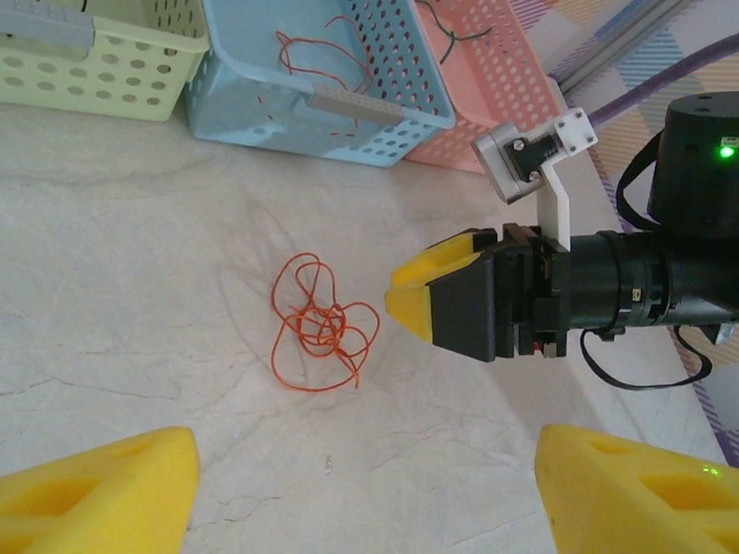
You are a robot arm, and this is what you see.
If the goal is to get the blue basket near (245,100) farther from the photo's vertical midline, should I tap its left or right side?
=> right
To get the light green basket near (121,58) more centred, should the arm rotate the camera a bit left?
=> yes
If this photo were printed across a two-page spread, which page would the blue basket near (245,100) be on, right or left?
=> left
